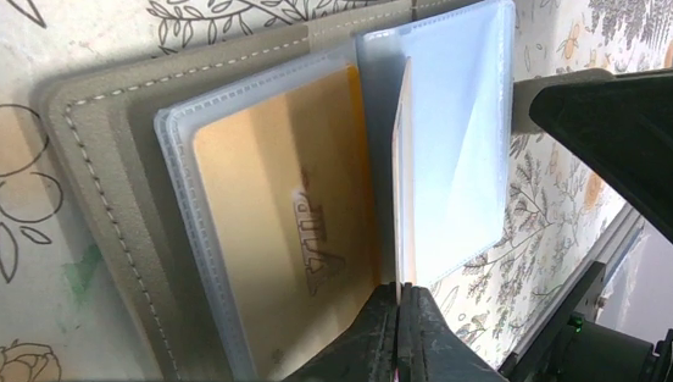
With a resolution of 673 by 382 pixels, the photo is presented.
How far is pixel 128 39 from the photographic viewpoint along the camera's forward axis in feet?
0.332

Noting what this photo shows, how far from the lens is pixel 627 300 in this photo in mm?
622

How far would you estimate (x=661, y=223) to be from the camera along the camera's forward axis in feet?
0.556

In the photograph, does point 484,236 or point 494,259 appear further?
point 494,259

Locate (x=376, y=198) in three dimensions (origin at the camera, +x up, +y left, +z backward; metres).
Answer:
(-0.002, -0.012, -0.153)

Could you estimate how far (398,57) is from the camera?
14.6 centimetres

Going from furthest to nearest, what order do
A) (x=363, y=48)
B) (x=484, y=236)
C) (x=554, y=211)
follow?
(x=554, y=211) → (x=484, y=236) → (x=363, y=48)

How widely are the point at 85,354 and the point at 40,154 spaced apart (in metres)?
0.040

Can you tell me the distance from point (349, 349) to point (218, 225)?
0.125ft

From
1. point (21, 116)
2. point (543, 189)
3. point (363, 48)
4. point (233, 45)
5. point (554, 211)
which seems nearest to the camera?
point (21, 116)

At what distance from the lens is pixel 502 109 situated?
184 millimetres

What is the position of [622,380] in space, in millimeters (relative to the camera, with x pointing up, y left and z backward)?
(-125, -189, -317)

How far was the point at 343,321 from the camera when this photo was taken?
0.151 metres

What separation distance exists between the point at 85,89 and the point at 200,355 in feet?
0.200

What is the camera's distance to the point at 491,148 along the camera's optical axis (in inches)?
7.32

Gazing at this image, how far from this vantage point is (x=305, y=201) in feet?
0.426

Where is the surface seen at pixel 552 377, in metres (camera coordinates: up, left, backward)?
(-0.131, -0.151, -0.342)

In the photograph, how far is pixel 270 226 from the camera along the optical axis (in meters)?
0.122

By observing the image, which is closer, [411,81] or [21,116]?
[21,116]

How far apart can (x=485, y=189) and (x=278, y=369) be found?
102mm

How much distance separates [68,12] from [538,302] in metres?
0.313

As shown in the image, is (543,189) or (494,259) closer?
(494,259)

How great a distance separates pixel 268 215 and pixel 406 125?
0.170 ft
